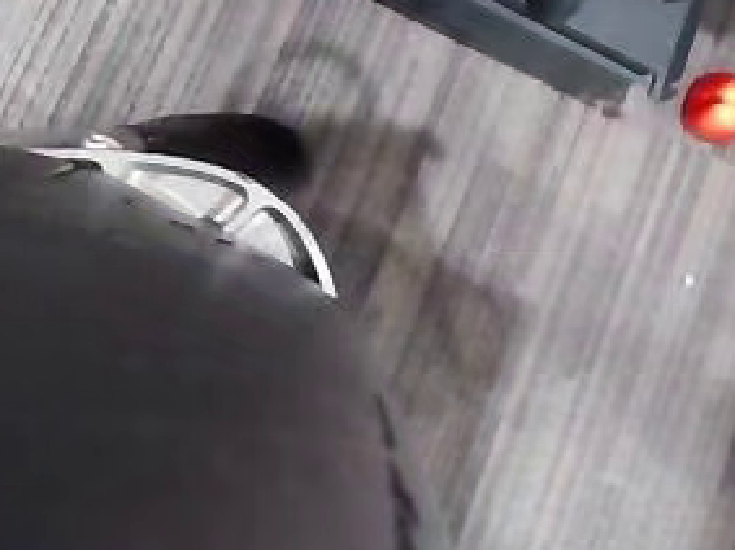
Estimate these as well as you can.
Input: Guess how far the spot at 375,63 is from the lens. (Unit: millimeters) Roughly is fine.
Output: The spot at 375,63 appears at a camera distance of 594 mm.
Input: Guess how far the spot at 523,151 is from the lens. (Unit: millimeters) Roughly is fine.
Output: The spot at 523,151 appears at a camera distance of 614 mm.
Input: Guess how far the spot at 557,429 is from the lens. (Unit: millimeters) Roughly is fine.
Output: The spot at 557,429 appears at a camera distance of 642 mm.
